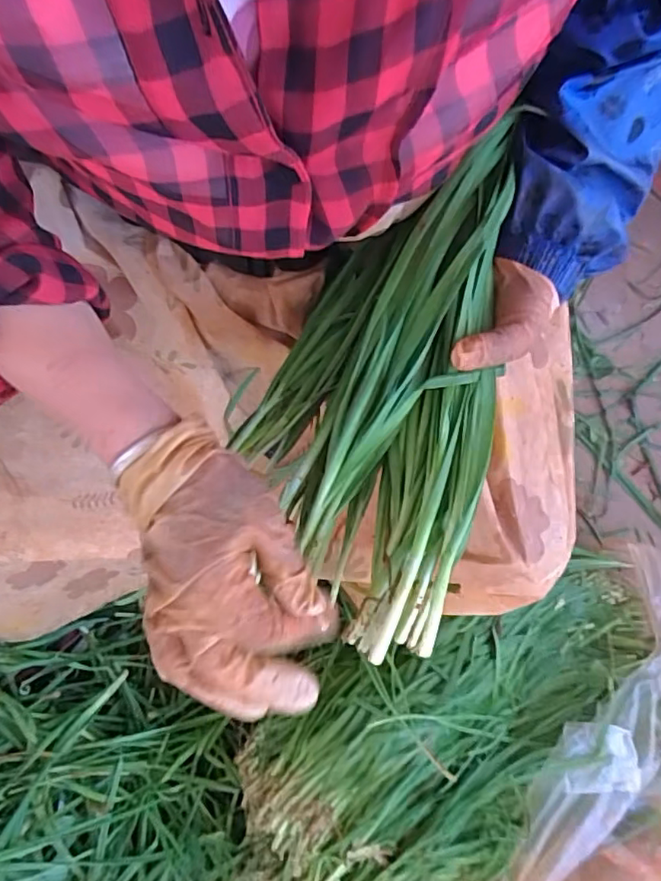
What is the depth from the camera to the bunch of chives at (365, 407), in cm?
33.8
